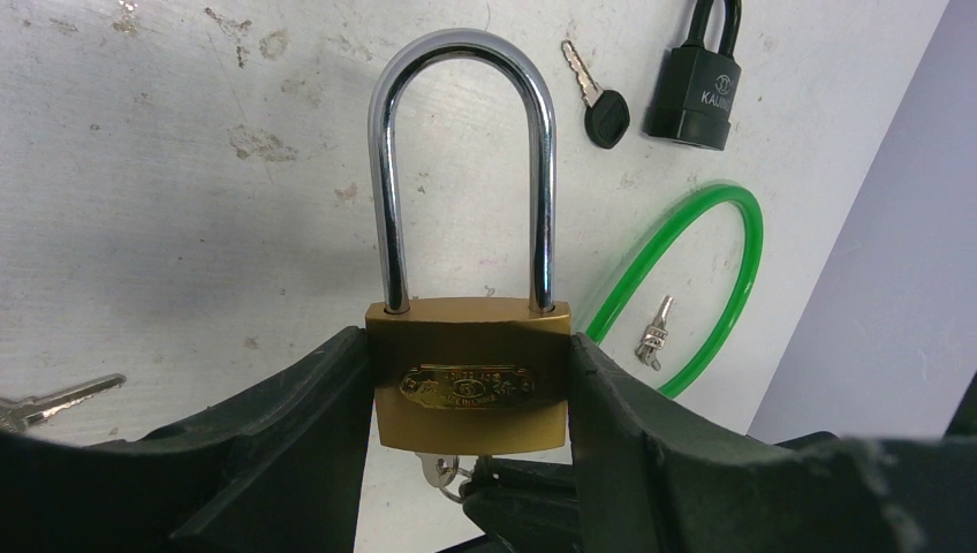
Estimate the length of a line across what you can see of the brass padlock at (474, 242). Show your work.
Real span ~ 4.6 cm
Edges: (379, 242), (553, 242)
Span in the image = 553 - 379 = 174 px
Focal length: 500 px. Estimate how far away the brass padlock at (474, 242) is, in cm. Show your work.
Depth = focal length * real span / span in the image = 500 * 4.6 / 174 = 13.2 cm
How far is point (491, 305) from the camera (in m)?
0.14
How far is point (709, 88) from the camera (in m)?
0.27
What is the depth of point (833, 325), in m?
0.62
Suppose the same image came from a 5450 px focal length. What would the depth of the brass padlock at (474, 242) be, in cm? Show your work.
Depth = focal length * real span / span in the image = 5450 * 4.6 / 174 = 144.1 cm
